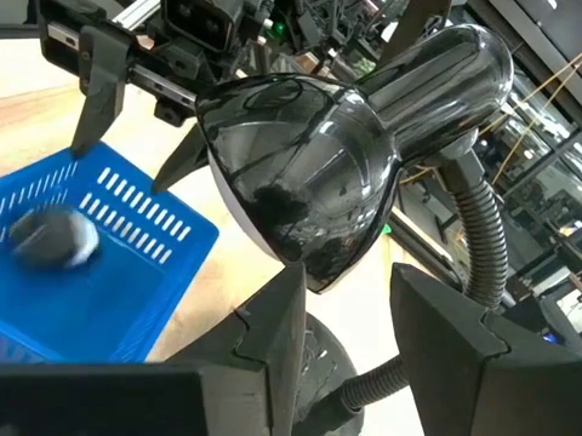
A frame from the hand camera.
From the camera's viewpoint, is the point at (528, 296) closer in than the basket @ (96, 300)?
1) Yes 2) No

2) No

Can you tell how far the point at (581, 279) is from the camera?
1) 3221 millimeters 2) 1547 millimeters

1) 3221 millimeters

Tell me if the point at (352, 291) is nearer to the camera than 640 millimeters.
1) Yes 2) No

1) Yes

